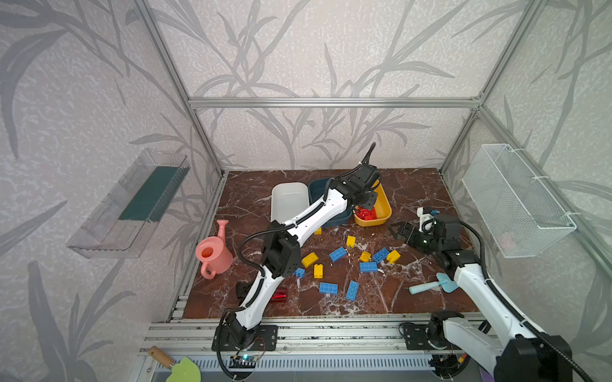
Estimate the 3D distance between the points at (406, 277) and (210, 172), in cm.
103.2
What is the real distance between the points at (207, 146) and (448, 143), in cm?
115.8
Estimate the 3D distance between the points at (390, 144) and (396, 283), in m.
0.646
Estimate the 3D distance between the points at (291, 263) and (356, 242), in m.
0.476
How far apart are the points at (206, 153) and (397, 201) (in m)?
0.942
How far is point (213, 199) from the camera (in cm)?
117.6
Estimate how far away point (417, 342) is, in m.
0.741
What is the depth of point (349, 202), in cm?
64.5
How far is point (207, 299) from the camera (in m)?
0.834
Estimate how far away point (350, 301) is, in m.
0.823
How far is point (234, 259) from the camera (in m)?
0.923
